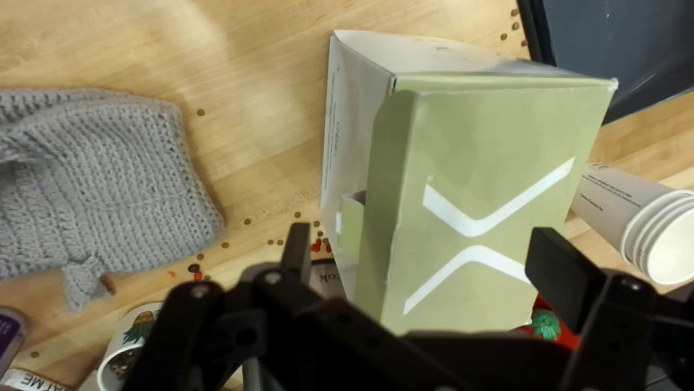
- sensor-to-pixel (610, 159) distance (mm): 418
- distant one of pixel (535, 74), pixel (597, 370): pixel (535, 74)
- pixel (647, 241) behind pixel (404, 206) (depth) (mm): 155
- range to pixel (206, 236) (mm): 322
